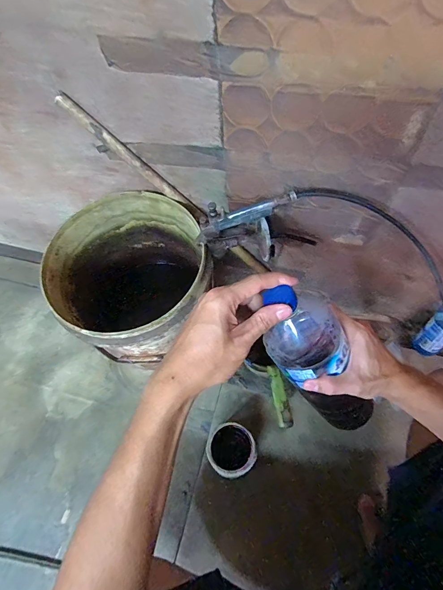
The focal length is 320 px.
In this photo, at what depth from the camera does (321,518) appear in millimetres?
706

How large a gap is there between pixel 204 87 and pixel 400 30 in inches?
10.10

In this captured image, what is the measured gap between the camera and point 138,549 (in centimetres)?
26.0

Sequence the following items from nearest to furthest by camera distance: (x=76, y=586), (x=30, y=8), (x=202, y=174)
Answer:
(x=76, y=586)
(x=30, y=8)
(x=202, y=174)

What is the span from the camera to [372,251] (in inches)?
27.27

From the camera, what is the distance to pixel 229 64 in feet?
1.43

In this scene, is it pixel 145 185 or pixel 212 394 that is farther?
pixel 212 394

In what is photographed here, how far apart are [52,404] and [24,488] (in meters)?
0.18

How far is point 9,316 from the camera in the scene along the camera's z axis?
3.216ft

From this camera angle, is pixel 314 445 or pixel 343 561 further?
pixel 314 445

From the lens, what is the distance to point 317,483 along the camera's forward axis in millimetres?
734

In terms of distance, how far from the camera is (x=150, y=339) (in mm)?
574

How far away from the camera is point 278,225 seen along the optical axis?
67.4 centimetres

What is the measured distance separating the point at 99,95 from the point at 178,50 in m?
0.16

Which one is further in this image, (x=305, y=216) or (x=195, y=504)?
(x=195, y=504)

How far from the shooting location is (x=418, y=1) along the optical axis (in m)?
0.33

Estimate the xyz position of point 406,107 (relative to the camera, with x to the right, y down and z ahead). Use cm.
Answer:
(25.8, -26.2, 43.7)

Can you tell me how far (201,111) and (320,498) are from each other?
804mm

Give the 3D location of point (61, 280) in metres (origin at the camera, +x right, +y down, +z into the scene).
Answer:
(-0.317, -0.031, 0.647)

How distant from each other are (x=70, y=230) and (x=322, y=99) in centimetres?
52.1

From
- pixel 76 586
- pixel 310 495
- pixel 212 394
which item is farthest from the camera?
pixel 212 394

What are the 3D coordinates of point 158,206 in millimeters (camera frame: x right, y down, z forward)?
(-136, -192, 692)

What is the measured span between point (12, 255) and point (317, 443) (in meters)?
1.08
